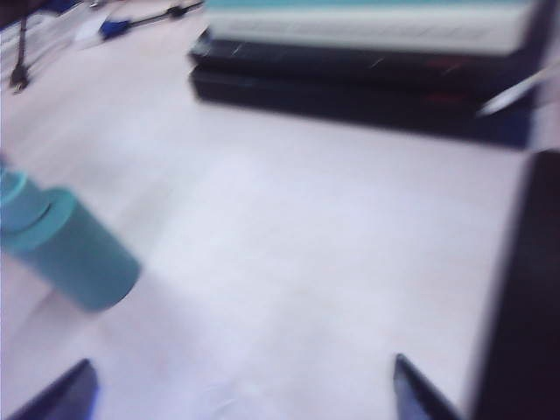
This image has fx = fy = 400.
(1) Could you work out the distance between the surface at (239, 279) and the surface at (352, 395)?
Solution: 3.7 in
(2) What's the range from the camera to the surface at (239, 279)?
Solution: 9.7 in
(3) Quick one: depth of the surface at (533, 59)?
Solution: 9.4 in
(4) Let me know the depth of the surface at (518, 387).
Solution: 6.7 in
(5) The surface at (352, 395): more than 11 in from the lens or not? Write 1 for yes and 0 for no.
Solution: 0
